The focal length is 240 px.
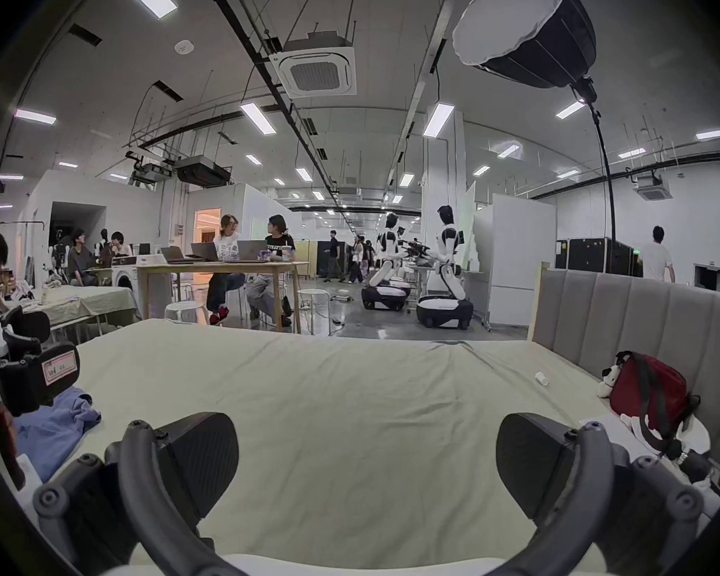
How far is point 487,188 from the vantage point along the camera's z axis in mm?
7294

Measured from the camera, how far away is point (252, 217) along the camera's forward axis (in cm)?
672.8

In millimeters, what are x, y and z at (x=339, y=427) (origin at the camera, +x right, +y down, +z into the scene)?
(-41, 267, 401)

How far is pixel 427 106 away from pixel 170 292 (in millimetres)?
6623

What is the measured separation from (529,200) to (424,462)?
3.34m

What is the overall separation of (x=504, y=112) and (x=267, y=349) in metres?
6.87

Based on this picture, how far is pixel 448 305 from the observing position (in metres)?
2.69

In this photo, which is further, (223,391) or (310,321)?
(310,321)

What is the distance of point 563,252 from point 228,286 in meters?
5.35

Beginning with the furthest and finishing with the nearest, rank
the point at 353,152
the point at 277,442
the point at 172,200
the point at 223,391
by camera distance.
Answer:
the point at 353,152 → the point at 172,200 → the point at 223,391 → the point at 277,442

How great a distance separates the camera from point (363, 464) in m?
0.31

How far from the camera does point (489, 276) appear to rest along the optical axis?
2.76 meters

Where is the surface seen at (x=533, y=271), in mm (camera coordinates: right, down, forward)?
(2284, -241, 2561)

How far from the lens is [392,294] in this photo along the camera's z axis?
357.1 centimetres

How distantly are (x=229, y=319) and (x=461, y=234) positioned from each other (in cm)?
309.6

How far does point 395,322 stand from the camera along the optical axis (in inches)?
117.42

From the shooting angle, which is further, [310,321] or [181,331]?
[310,321]

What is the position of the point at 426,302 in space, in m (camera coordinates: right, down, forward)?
(0.833, 0.173, 2.865)

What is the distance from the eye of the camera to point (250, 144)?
6704 millimetres

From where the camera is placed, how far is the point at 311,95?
8.685 ft

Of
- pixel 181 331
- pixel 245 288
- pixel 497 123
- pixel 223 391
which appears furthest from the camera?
pixel 497 123

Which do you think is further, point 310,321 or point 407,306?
point 407,306

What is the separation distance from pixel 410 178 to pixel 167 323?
707.3 centimetres
